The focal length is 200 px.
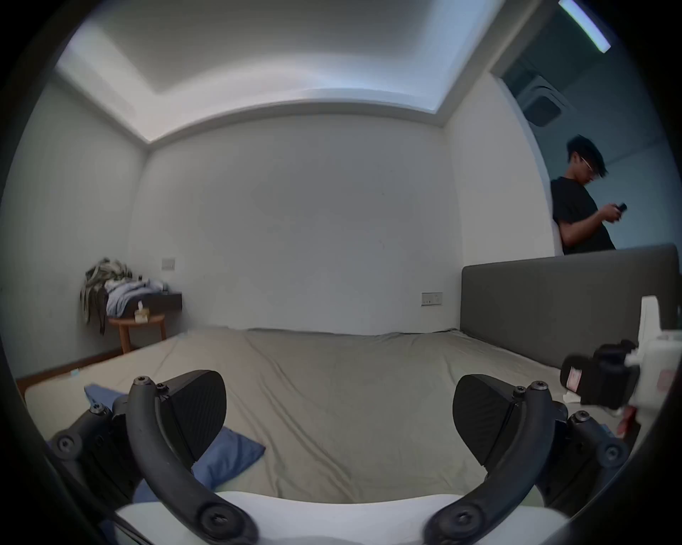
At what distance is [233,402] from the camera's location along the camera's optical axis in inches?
19.46

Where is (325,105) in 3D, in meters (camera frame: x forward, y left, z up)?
(1.346, 0.135, 1.449)

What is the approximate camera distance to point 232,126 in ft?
4.651

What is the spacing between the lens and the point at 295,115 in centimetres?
144.1

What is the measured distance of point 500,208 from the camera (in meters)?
0.973

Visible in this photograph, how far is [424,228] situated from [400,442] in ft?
4.584

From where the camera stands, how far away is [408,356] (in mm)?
948

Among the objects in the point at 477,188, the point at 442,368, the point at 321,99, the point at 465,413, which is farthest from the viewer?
the point at 321,99

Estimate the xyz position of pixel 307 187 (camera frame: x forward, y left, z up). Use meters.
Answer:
(1.420, 0.254, 0.648)

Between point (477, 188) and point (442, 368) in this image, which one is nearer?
point (442, 368)

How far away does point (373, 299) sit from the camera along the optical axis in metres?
1.406

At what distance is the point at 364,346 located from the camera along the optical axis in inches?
44.26

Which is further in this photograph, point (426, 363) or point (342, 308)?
point (342, 308)

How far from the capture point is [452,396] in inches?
21.38

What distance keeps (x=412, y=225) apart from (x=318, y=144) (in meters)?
1.000

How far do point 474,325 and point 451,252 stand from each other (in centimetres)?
58.8

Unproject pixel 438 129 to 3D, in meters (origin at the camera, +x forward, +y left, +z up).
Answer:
(1.476, -0.938, 1.387)

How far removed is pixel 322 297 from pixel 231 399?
949mm

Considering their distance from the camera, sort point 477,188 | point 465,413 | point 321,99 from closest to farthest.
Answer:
point 465,413 → point 477,188 → point 321,99

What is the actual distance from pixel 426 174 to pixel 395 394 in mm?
1589

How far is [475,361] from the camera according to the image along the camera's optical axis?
2.591 ft

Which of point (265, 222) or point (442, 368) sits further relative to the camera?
point (265, 222)

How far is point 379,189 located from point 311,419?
1476mm
